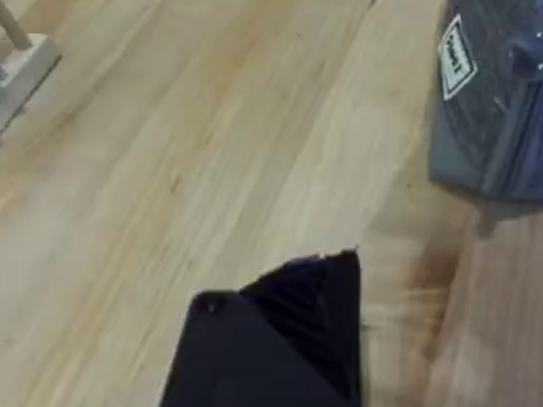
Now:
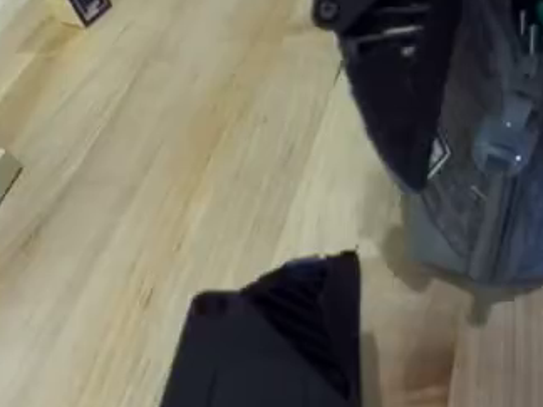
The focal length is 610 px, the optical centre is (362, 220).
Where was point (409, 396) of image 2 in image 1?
[412, 292]
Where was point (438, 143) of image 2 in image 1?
[466, 59]
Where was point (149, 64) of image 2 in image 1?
out of view
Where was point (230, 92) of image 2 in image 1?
[267, 6]
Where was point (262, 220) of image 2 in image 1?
[288, 126]
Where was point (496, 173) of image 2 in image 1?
[522, 79]
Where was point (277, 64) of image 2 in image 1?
out of view
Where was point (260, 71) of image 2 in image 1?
out of view
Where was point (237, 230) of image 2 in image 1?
[263, 132]
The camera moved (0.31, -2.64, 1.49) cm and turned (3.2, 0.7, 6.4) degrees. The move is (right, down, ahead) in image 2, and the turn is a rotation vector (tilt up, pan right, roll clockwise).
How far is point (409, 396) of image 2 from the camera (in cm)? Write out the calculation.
Same point in image 1: (412, 292)
Lens distortion: small
Without the rotation = (412, 292) rotated by (-3.2, -0.7, -6.4) degrees = (415, 321)
Shift in y = 321 - 396 = -75 px
Pixels from centre = 321 - 220 = 101 px
Depth = (focal length * move down - pixels from centre * move ahead) / shift = (610 * (-2.64) - 101 * 1.49) / (-75) = (-1610.4 - 150.49) / (-75) = -1760.89 / (-75) = 23.5 cm
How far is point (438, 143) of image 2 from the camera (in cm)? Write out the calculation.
Same point in image 1: (466, 59)
Lens distortion: small
Without the rotation = (466, 59) rotated by (-3.2, -0.7, -6.4) degrees = (441, 85)
Shift in y = 85 - 143 = -58 px
Pixels from centre = 85 - 220 = -135 px
Depth = (focal length * move down - pixels from centre * move ahead) / shift = (610 * (-2.64) - (-135) * 1.49) / (-58) = (-1610.4 - (-201.15)) / (-58) = -1409.25 / (-58) = 24.3 cm
